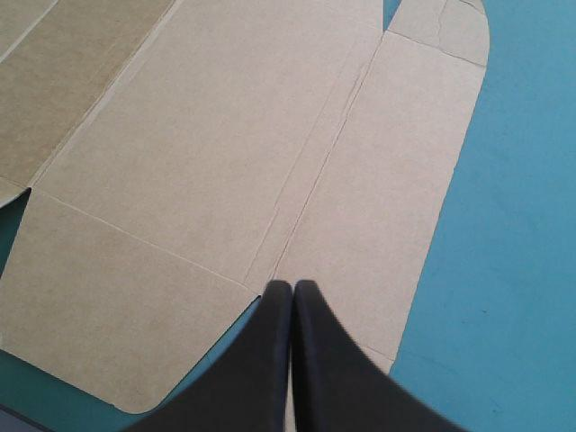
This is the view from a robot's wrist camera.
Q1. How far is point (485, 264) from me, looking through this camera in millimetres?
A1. 336 millimeters

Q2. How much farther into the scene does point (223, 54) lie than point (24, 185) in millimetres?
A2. 62 millimeters

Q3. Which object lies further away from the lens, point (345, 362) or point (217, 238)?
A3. point (217, 238)

